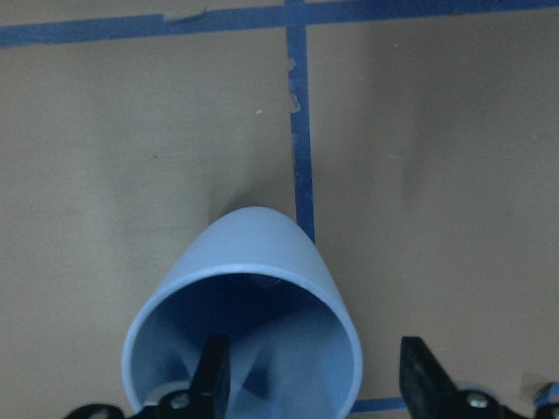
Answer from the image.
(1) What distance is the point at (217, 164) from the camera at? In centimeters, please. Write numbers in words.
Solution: Twenty-two centimetres.
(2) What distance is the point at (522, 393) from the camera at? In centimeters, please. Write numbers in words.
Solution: Twenty-seven centimetres.
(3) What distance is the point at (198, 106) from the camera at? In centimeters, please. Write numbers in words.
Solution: Twenty-one centimetres.
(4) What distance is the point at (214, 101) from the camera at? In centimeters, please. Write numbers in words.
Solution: Twenty-one centimetres.
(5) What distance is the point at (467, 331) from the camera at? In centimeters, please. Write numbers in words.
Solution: Twenty-five centimetres.
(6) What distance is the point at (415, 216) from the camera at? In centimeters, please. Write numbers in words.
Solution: Twenty-three centimetres.
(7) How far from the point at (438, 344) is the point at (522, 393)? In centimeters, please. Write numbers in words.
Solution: Seven centimetres.
